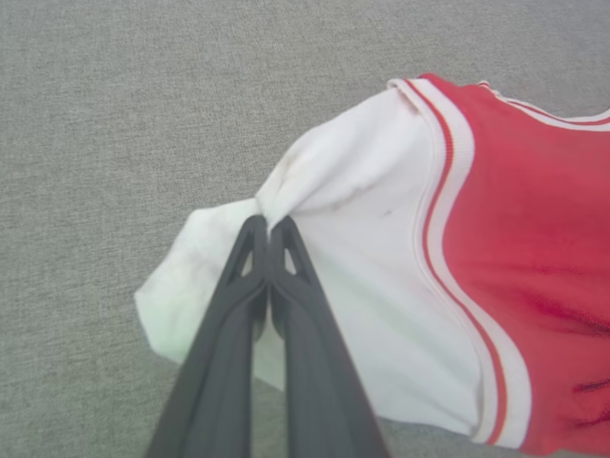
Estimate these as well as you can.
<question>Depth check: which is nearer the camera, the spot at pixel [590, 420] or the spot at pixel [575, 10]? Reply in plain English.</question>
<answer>It looks like the spot at pixel [590, 420] is nearer.</answer>
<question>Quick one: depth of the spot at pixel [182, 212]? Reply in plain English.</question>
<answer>That's 0.172 m.</answer>
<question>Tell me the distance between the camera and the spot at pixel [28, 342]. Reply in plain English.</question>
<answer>Approximately 0.144 m.</answer>
